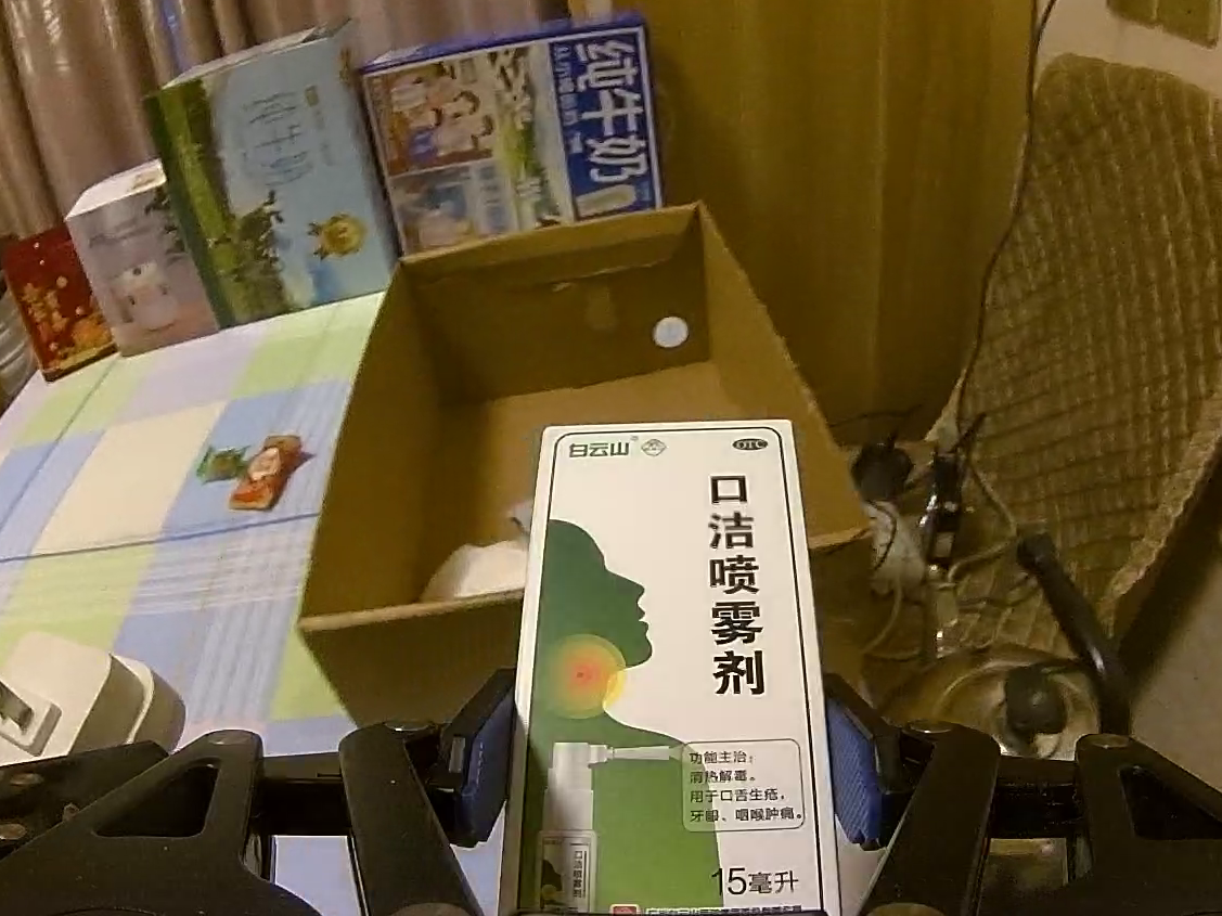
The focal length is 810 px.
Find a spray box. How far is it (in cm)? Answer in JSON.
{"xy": [671, 779], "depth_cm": 11.5}
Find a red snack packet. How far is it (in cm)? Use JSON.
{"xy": [46, 275], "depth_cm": 65.8}
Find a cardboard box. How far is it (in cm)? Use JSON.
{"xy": [527, 129], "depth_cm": 70.3}
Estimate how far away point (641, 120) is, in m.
0.704
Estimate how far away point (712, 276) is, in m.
0.521
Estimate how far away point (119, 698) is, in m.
0.175
